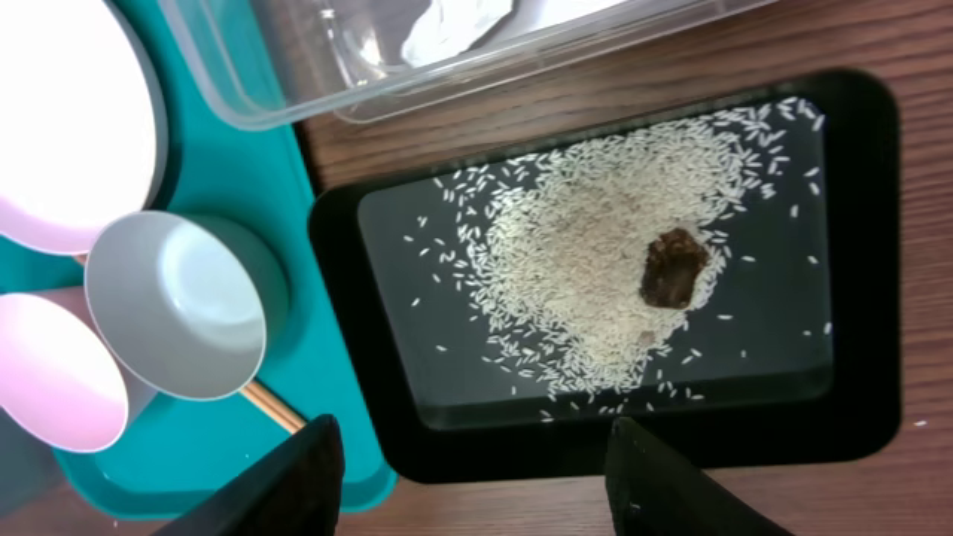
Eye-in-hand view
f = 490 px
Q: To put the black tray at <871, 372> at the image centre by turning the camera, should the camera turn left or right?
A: right
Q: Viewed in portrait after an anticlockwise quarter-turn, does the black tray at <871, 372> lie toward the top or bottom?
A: top
